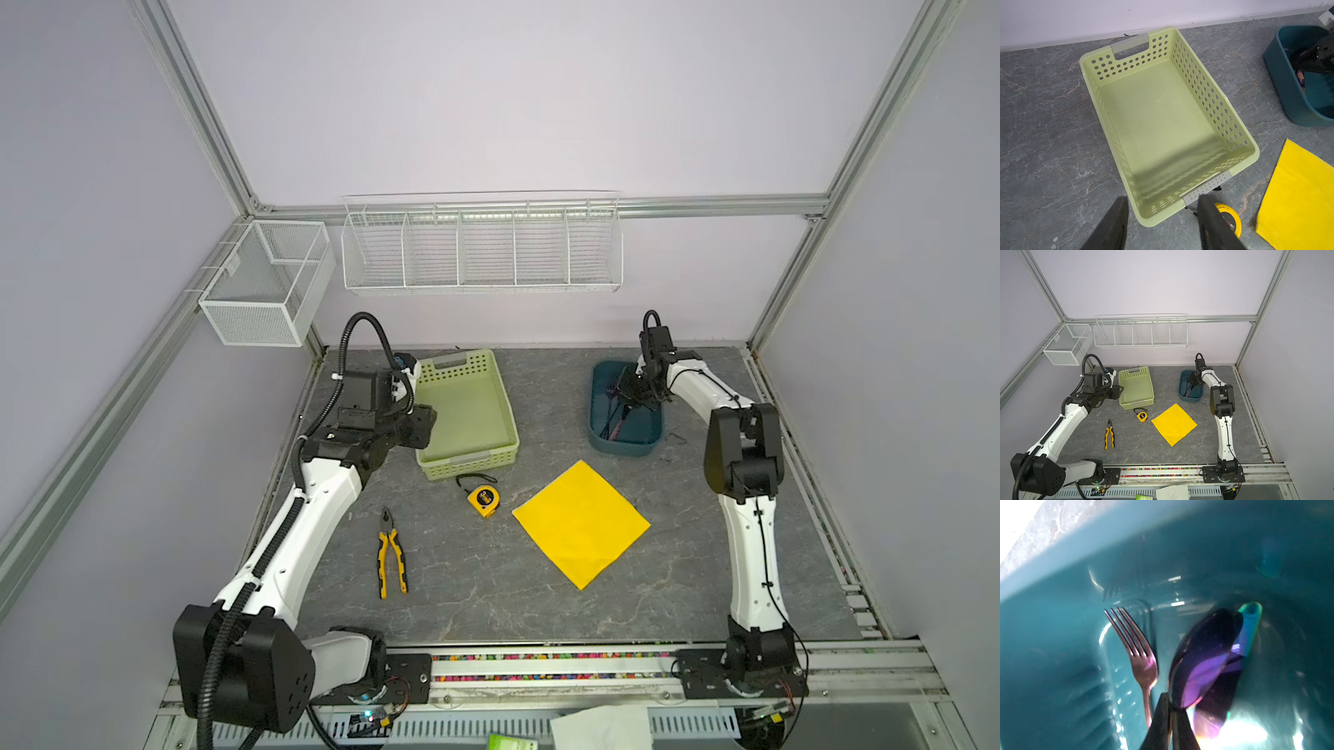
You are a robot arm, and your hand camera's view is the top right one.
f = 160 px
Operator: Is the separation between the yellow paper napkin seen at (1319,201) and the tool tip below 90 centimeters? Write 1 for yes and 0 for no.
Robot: 1
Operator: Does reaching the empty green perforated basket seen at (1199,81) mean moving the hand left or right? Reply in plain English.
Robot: The answer is right.
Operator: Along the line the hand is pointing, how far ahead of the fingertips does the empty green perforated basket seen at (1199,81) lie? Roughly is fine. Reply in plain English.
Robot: It's 26 centimeters.
